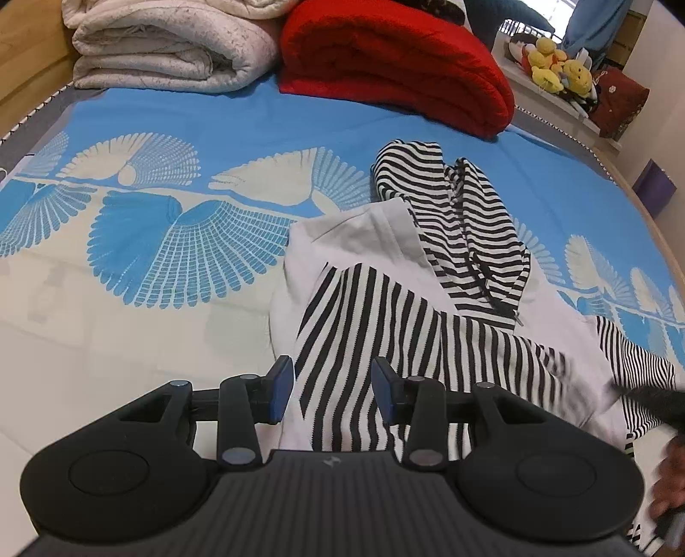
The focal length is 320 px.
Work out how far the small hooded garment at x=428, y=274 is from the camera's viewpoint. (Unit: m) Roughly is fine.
0.37 m
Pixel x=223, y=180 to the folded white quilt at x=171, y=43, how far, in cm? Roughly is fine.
44 cm
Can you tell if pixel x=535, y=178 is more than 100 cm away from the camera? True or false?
false
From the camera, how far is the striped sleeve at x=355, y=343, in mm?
297 mm
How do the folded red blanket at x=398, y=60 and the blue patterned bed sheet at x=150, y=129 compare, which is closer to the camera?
the blue patterned bed sheet
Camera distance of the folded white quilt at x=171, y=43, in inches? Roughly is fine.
18 in
